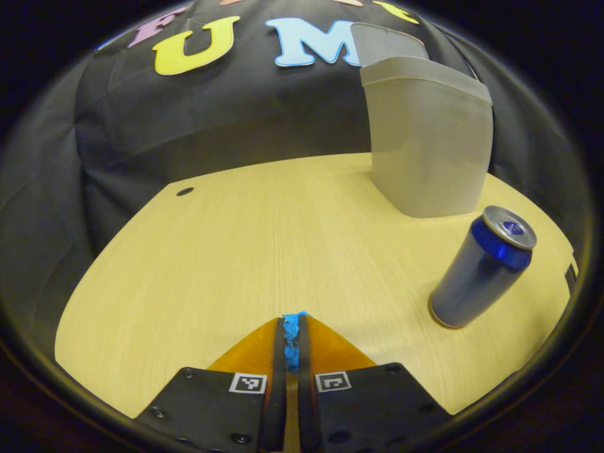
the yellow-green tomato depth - not in frame
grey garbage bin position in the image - <430, 148>
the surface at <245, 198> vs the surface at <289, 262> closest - the surface at <289, 262>
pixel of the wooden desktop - <238, 252>
